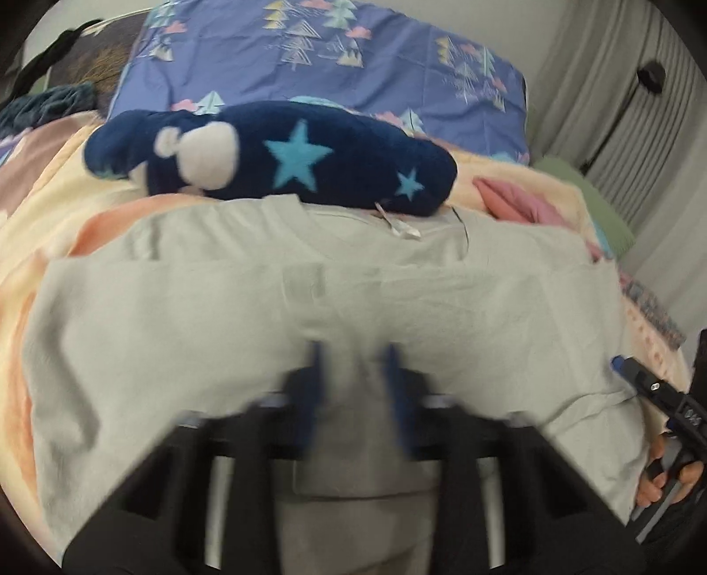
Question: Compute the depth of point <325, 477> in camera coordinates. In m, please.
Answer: 0.088 metres

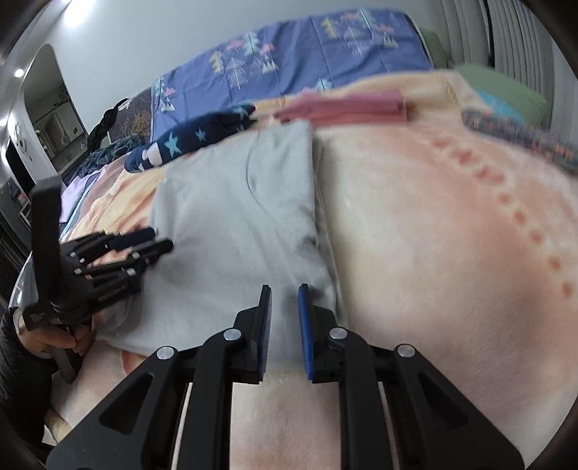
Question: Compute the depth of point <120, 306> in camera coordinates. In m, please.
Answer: 0.149 metres

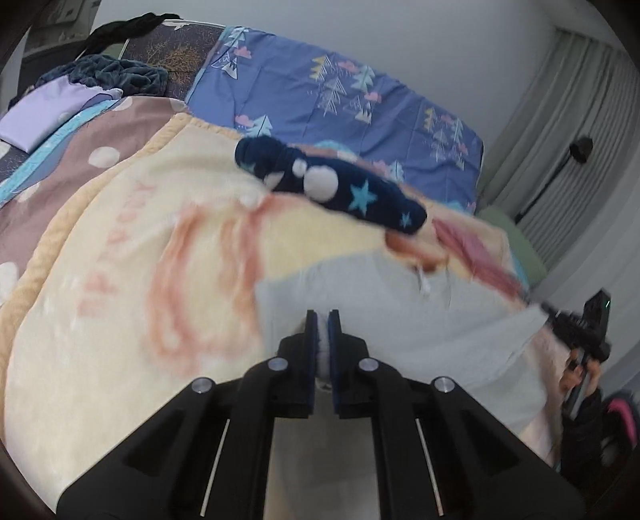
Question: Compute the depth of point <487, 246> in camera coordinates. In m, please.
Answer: 0.728 metres

